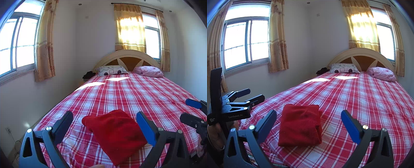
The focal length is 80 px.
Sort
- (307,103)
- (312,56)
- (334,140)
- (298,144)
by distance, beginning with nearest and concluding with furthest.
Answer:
1. (298,144)
2. (334,140)
3. (307,103)
4. (312,56)

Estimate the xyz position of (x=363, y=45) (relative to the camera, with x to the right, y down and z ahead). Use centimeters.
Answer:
(124.3, -96.6, 126.3)

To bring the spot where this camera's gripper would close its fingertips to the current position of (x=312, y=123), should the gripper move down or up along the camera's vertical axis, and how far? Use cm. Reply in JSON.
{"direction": "down", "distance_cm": 10.7}

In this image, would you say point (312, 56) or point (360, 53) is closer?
point (360, 53)

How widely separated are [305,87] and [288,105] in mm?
422

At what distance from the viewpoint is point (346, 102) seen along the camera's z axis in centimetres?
51.3

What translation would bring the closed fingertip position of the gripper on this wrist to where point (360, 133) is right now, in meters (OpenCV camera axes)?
(0.054, 0.011, -0.070)

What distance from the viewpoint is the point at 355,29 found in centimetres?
118.6

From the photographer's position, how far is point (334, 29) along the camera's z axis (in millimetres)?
1532

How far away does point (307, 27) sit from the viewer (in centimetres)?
183.8

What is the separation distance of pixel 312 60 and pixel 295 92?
1753 millimetres

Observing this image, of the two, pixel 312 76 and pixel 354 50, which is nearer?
pixel 354 50

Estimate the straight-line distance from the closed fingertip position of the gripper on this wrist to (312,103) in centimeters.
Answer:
42.8

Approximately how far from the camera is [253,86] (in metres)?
1.122

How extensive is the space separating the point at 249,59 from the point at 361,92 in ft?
5.338

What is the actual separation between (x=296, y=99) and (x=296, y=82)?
1321 mm

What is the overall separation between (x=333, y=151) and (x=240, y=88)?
1.399 metres

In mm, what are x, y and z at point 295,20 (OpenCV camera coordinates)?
(-322, -1724, 1457)

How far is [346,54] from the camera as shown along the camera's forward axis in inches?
61.93

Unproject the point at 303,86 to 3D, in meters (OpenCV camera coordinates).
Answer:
(-0.045, -0.018, 0.855)

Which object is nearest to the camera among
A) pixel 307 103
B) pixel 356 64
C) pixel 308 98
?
pixel 307 103

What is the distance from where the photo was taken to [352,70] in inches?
50.18

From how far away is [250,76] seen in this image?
104.2cm

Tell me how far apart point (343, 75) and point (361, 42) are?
100.2 cm

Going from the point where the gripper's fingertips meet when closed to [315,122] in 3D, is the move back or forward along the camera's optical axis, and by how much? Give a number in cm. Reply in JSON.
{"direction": "forward", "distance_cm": 17.7}

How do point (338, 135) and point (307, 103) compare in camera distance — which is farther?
point (307, 103)

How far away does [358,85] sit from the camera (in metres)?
0.770
